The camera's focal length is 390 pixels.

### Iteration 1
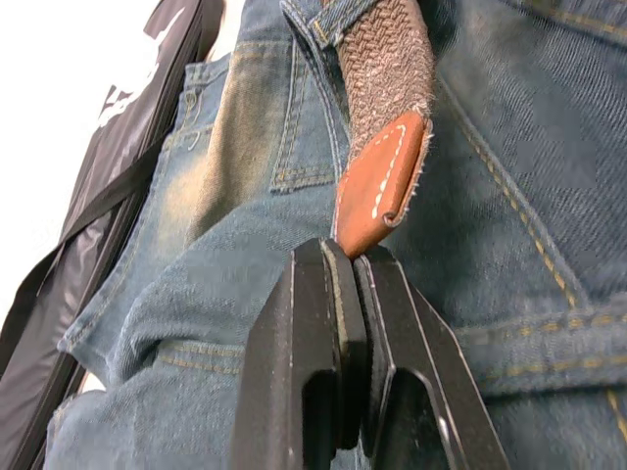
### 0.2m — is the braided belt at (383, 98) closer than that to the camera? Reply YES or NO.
YES.

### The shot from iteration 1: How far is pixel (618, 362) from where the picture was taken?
0.069m.


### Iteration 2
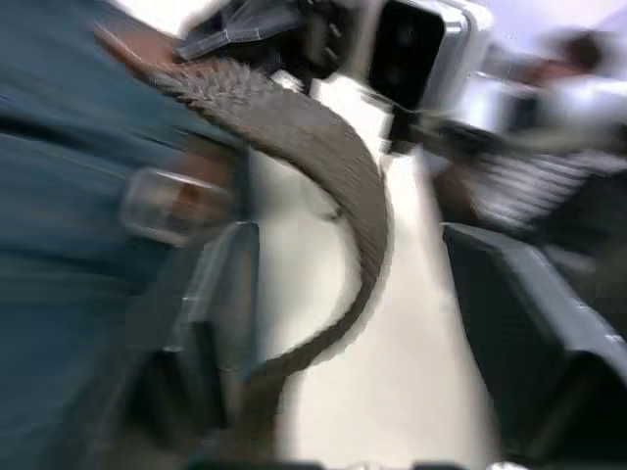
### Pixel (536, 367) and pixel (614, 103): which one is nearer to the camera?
Pixel (536, 367).

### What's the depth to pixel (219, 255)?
0.072m.

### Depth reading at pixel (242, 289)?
0.078m.

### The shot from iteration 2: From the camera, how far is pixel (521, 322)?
0.065m.

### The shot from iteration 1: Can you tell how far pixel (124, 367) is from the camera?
0.140m.

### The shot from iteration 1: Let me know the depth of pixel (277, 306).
0.067m.

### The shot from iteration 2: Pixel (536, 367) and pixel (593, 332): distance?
0.010m.

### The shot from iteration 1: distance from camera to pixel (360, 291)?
0.071m.

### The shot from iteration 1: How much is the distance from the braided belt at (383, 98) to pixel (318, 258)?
0.056m.

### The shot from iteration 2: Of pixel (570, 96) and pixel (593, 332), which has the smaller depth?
Pixel (593, 332).

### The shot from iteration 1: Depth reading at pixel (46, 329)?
0.271m.

